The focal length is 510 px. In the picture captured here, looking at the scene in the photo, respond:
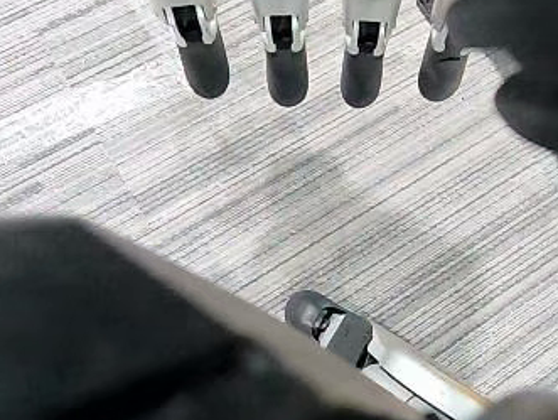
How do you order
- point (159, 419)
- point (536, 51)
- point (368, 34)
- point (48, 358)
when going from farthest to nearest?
point (368, 34)
point (159, 419)
point (48, 358)
point (536, 51)

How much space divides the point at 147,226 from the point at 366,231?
0.251 metres

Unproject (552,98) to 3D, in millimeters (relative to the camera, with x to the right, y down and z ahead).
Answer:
(33, -13, 57)

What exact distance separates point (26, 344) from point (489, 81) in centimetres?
64.4

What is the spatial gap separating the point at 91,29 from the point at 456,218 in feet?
1.652

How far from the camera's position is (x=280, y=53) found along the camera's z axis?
0.168m

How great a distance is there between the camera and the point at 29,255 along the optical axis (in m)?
0.097

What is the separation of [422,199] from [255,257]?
208mm

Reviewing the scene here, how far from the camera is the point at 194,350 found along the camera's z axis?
8.4cm

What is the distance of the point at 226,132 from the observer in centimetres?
61.5

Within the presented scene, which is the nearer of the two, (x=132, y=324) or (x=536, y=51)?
(x=536, y=51)

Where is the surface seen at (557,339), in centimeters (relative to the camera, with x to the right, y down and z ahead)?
(31.9, 15.0, 56.1)

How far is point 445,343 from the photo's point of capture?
0.565 meters

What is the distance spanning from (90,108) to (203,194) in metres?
0.174

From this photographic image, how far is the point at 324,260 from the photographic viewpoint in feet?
1.921

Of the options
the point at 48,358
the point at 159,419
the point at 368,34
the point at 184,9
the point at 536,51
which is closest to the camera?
the point at 536,51

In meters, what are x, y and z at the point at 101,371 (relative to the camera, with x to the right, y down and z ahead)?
(-0.026, 0.024, 0.080)

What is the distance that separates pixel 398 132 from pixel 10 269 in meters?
0.562

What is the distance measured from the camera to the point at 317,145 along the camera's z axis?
0.609m

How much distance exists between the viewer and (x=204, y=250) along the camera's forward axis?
59.2cm

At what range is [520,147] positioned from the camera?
60.0 cm

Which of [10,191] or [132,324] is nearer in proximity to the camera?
[132,324]

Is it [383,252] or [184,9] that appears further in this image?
[383,252]
